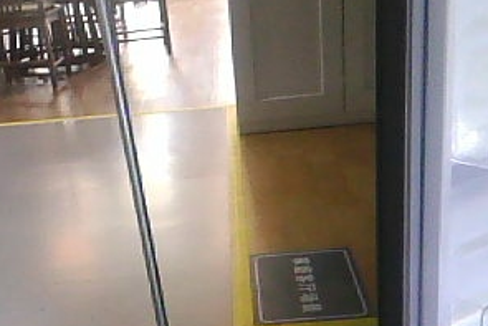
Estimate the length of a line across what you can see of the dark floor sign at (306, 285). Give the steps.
Real span: about 27.9 cm
Edges: (255, 289), (358, 282)
Span in pixels = sqrt((358 - 255)^2 + (289 - 282)^2) = 103 px
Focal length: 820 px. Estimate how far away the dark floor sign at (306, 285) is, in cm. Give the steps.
Distance = focal length * real span / span in pixels = 820 * 27.9 / 103 = 222.1 cm
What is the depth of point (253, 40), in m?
3.649
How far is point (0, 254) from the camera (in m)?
2.715
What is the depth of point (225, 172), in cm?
321.7
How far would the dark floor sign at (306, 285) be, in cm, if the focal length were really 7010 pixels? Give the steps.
Distance = focal length * real span / span in pixels = 7010 * 27.9 / 103 = 1898.8 cm
